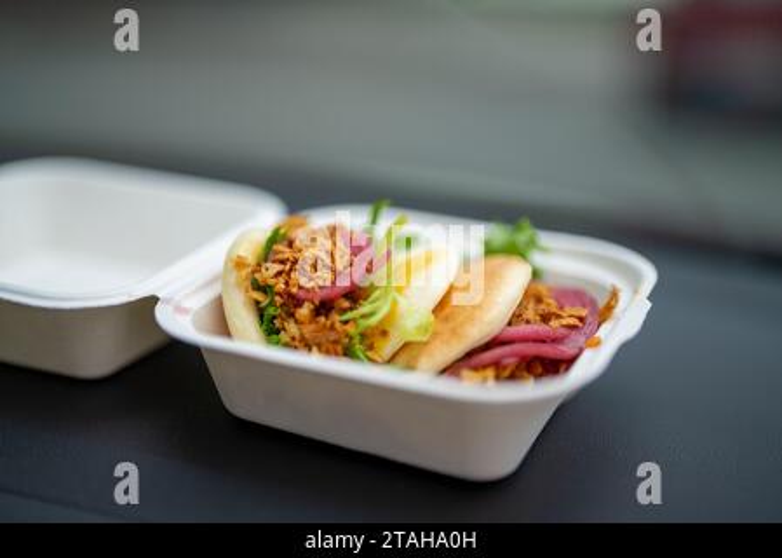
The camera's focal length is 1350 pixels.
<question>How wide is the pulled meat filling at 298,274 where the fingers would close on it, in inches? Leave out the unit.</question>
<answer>1.4</answer>
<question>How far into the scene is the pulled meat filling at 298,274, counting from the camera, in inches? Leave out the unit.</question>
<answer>18.6</answer>
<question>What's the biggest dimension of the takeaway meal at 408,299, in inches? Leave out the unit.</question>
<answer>5.3</answer>
